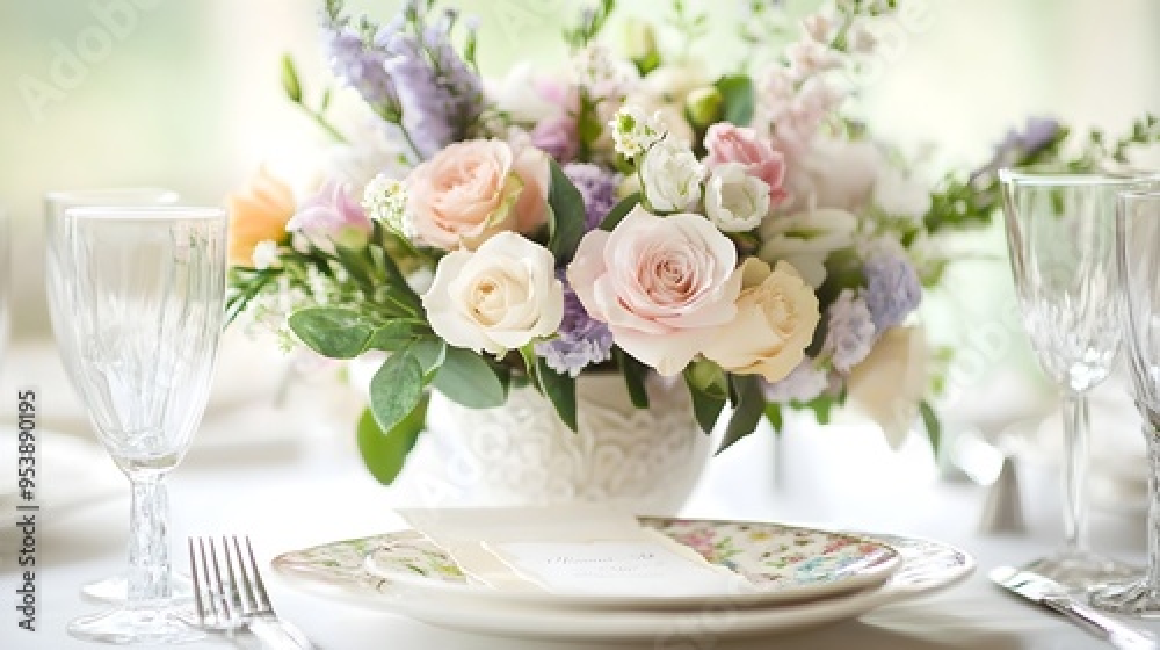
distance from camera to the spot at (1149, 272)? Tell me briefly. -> The spot at (1149, 272) sits about 104.6 centimeters away.
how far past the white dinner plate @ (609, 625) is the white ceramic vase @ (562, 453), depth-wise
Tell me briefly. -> It's 23.6 centimeters farther away.
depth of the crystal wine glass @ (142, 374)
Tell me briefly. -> It's 103.7 centimeters away.
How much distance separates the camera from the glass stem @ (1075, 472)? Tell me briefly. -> It's about 115.6 centimeters away.
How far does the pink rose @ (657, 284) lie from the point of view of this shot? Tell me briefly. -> Somewhere near 106.7 centimeters.
